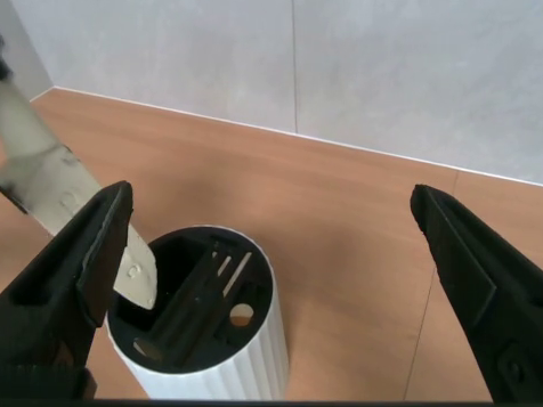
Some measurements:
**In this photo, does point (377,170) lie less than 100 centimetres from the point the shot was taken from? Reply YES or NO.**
YES

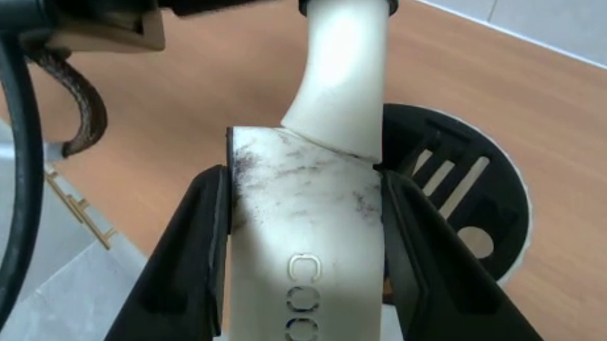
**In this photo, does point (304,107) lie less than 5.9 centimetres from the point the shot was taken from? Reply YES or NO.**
NO

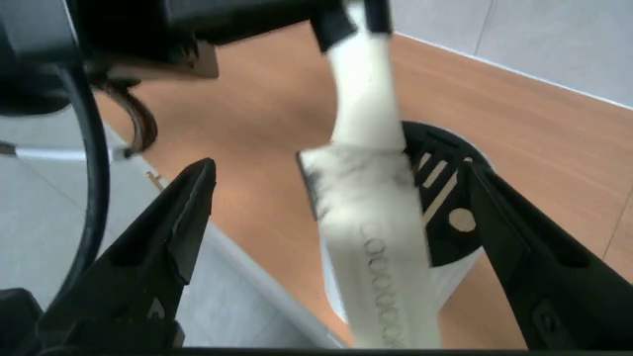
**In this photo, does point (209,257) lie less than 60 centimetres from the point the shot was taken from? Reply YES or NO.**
NO

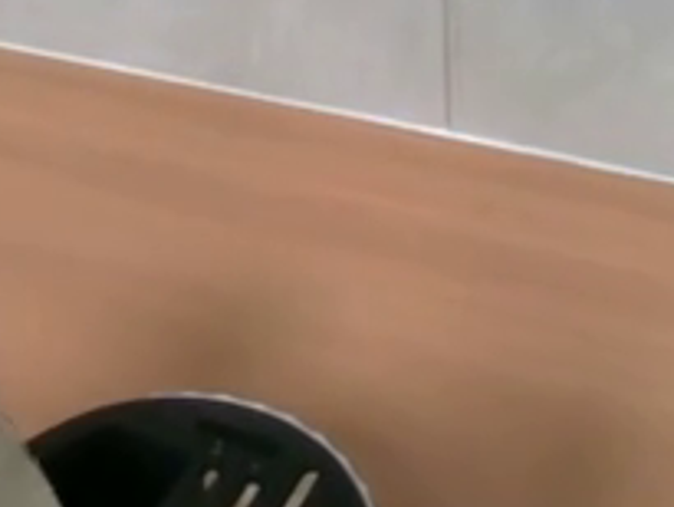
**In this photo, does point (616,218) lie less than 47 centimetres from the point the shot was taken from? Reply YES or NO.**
NO

